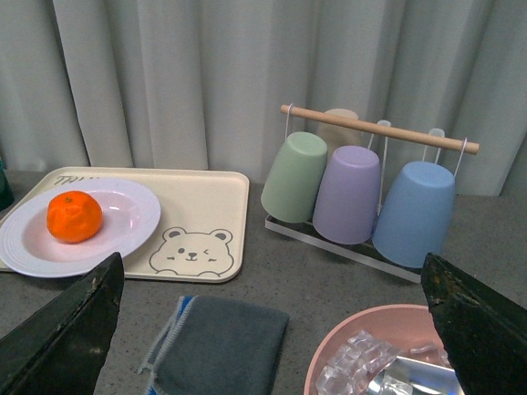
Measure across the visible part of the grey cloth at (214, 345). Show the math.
Actual size ≈ 13.5 cm
Endpoints: (152, 345), (280, 345)
Size in the image = 280 − 152 = 128 px
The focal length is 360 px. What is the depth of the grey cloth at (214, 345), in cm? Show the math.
Distance from the camera = focal length × actual size / size in the image = 360 × 13.5 / 128 = 38.0 cm
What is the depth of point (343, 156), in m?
0.43
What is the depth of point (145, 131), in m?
0.67
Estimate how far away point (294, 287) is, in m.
0.46
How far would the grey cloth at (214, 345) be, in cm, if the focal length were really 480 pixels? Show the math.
Distance from the camera = focal length × actual size / size in the image = 480 × 13.5 / 128 = 50.6 cm
